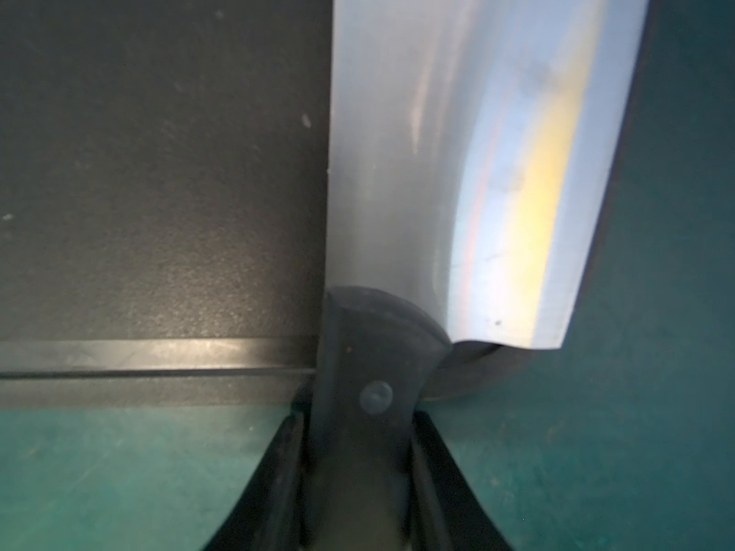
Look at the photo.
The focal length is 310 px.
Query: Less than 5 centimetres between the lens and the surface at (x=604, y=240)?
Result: No
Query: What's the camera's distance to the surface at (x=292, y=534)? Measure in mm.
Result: Looks like 75 millimetres.
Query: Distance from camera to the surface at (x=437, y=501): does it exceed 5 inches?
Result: No
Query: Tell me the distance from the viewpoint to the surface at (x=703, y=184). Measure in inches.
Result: About 3.5 inches.
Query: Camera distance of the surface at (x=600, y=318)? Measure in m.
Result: About 0.097 metres from the camera.
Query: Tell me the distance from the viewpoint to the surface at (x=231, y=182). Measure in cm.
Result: The depth is 7.2 centimetres.
